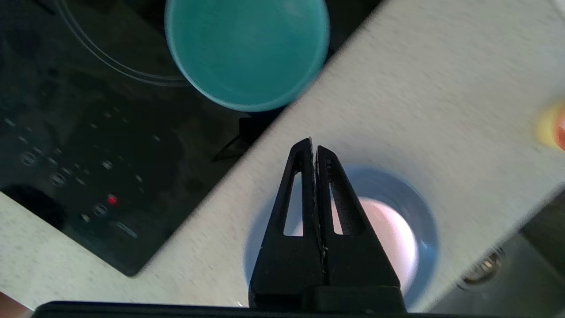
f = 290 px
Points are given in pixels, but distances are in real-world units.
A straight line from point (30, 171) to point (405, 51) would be 384 millimeters long.
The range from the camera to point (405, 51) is 287 millimeters.
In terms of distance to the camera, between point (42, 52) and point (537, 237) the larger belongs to point (537, 237).
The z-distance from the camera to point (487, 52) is 298 millimeters.
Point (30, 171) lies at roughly 273 millimeters from the camera.
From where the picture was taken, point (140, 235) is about 297 millimeters away.
